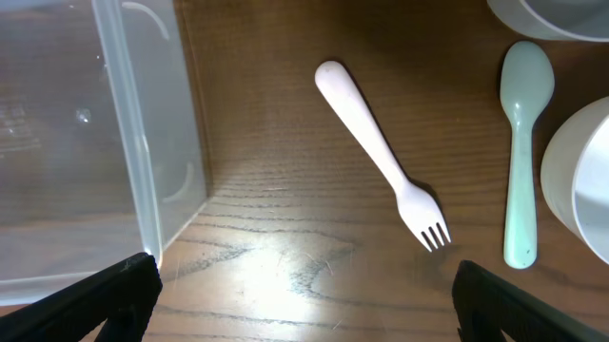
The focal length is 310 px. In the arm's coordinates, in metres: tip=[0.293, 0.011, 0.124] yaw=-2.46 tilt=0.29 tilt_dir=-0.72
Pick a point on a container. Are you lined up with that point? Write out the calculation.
Container: pixel (102, 179)
Where the gripper would land: (311, 189)
Error right in the picture ≈ -0.165 m
Error up in the picture ≈ 0.005 m
Picture right, in the arm's axes = (cos(yaw), sin(yaw)) = (cos(-2.46), sin(-2.46)) = (-0.777, -0.630)
Picture up, in the arm's axes = (-sin(yaw), cos(yaw)) = (0.630, -0.777)
Move = error right · picture right + error up · picture up = -0.165 · (-0.777, -0.630) + 0.005 · (0.630, -0.777) = (0.131, 0.100) m
Goal = tip + move = (0.293, 0.011) + (0.131, 0.100) = (0.424, 0.111) m
Distance to move = √(0.131² + 0.100²) = 0.165 m
Lined up (within 0.02 m)? 0.165 ≥ 0.02, so no
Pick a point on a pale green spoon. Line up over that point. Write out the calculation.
Pale green spoon: pixel (527, 75)
Where the gripper would land: (311, 189)
Error right in the picture ≈ 0.140 m
Error up in the picture ≈ 0.082 m
Picture right, in the arm's axes = (cos(yaw), sin(yaw)) = (cos(-2.46), sin(-2.46)) = (-0.777, -0.630)
Picture up, in the arm's axes = (-sin(yaw), cos(yaw)) = (0.630, -0.777)
Move = error right · picture right + error up · picture up = 0.140 · (-0.777, -0.630) + 0.082 · (0.630, -0.777) = (-0.057, -0.152) m
Goal = tip + move = (0.293, 0.011) + (-0.057, -0.152) = (0.236, -0.141) m
Distance to move = √((-0.057)² + (-0.152)²) = 0.162 m
Lined up before moving (within 0.02 m)? 0.162 ≥ 0.02, so no
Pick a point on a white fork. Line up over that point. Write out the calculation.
White fork: pixel (417, 205)
Where the gripper would land: (311, 189)
Error right in the picture ≈ 0.076 m
Error up in the picture ≈ -0.008 m
Picture right, in the arm's axes = (cos(yaw), sin(yaw)) = (cos(-2.46), sin(-2.46)) = (-0.777, -0.630)
Picture up, in the arm's axes = (-sin(yaw), cos(yaw)) = (0.630, -0.777)
Move = error right · picture right + error up · picture up = 0.076 · (-0.777, -0.630) + (-0.008) · (0.630, -0.777) = (-0.064, -0.042) m
Goal = tip + move = (0.293, 0.011) + (-0.064, -0.042) = (0.229, -0.031) m
Distance to move = √((-0.064)² + (-0.042)²) = 0.077 m
Lined up before moving (within 0.02 m)? 0.077 ≥ 0.02, so no
